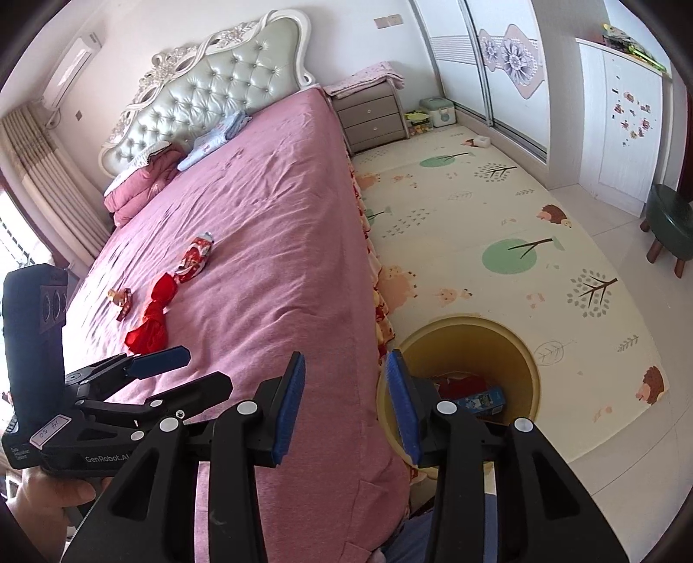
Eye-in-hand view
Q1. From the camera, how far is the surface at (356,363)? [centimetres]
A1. Roughly 28.8 centimetres.

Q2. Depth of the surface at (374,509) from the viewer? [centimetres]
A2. The camera is 19.7 centimetres from the surface at (374,509).

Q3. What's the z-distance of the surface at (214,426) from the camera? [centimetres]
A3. The depth is 6.6 centimetres.

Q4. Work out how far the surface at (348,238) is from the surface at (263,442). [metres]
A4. That's roughly 0.419 metres.

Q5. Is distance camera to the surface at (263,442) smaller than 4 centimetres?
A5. no

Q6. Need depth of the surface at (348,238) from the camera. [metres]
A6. Somewhere near 0.460 metres.

